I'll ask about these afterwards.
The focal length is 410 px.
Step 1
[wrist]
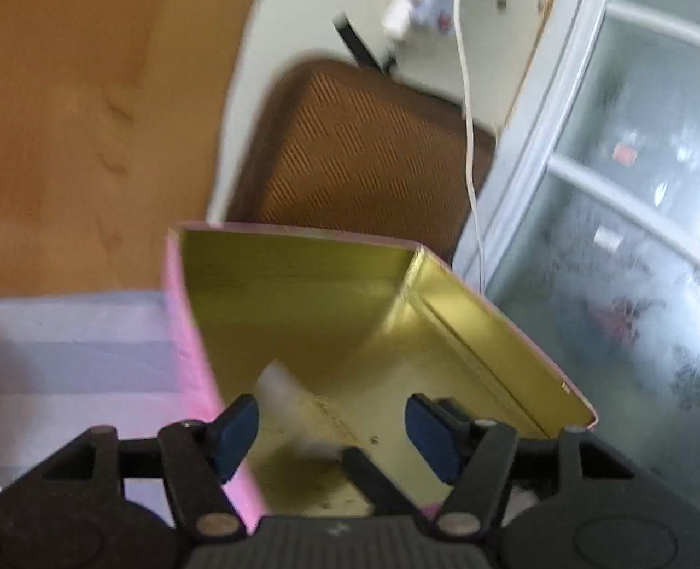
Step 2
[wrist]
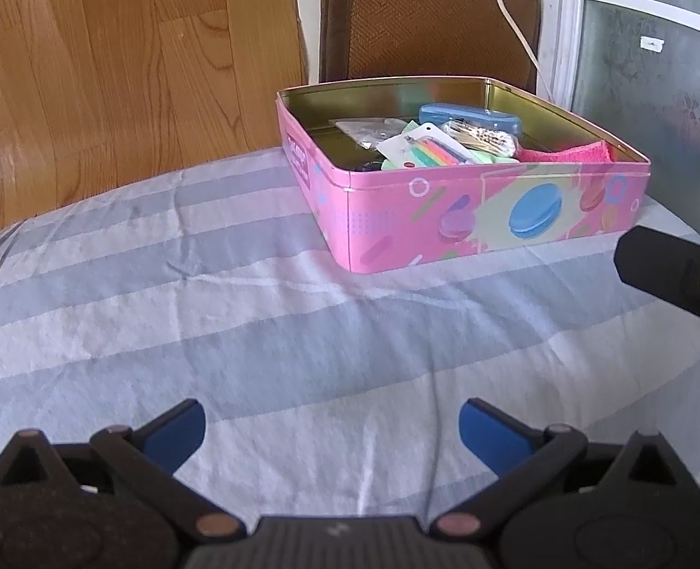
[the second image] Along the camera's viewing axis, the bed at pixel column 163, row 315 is 25 centimetres out.
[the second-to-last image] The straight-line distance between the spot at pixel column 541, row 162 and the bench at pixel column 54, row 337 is 60 centimetres.
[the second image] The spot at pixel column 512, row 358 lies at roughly 21 centimetres from the camera.
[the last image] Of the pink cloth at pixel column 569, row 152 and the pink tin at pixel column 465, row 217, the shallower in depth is the pink tin.
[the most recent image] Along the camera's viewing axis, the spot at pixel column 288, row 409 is 20 centimetres out.
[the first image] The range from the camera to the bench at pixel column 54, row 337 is 26 centimetres.
